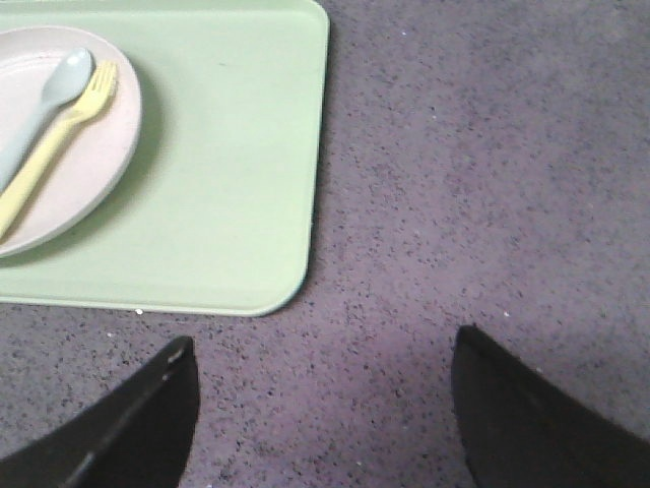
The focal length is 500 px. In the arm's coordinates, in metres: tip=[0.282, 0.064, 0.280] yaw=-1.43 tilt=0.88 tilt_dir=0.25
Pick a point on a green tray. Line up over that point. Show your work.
Green tray: pixel (201, 231)
Spot straight below the gripper: (379, 450)
Gap right in the image ≈ -0.106 m
Gap up in the image ≈ 0.135 m
Image right, in the arm's axes = (cos(yaw), sin(yaw)) = (cos(-1.43), sin(-1.43)) = (0.140, -0.990)
Image up, in the arm's axes = (-sin(yaw), cos(yaw)) = (0.990, 0.140)
Move = gap right × image right + gap up × image up = -0.106 × (0.140, -0.990) + 0.135 × (0.990, 0.140) = (0.119, 0.124) m
Goal = tip + move = (0.282, 0.064) + (0.119, 0.124) = (0.401, 0.188) m
Length of the move = √(0.119² + 0.124²) = 0.172 m
Lined up before the move (within 0.02 m)? 0.172 ≥ 0.02, so no
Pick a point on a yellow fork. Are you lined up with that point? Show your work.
Yellow fork: pixel (100, 88)
Spot straight below the gripper: (379, 450)
Gap right in the image ≈ -0.192 m
Gap up in the image ≈ 0.257 m
Image right, in the arm's axes = (cos(yaw), sin(yaw)) = (cos(-1.43), sin(-1.43)) = (0.140, -0.990)
Image up, in the arm's axes = (-sin(yaw), cos(yaw)) = (0.990, 0.140)
Move = gap right × image right + gap up × image up = -0.192 × (0.140, -0.990) + 0.257 × (0.990, 0.140) = (0.228, 0.226) m
Goal = tip + move = (0.282, 0.064) + (0.228, 0.226) = (0.510, 0.290) m
Length of the move = √(0.228² + 0.226²) = 0.321 m
Lined up (within 0.02 m)? 0.321 ≥ 0.02, so no
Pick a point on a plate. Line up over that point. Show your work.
Plate: pixel (91, 165)
Spot straight below the gripper: (379, 450)
Gap right in the image ≈ -0.186 m
Gap up in the image ≈ 0.189 m
Image right, in the arm's axes = (cos(yaw), sin(yaw)) = (cos(-1.43), sin(-1.43)) = (0.140, -0.990)
Image up, in the arm's axes = (-sin(yaw), cos(yaw)) = (0.990, 0.140)
Move = gap right × image right + gap up × image up = -0.186 × (0.140, -0.990) + 0.189 × (0.990, 0.140) = (0.161, 0.211) m
Goal = tip + move = (0.282, 0.064) + (0.161, 0.211) = (0.443, 0.275) m
Length of the move = √(0.161² + 0.211²) = 0.265 m
Lined up before the move (within 0.02 m)? 0.265 ≥ 0.02, so no
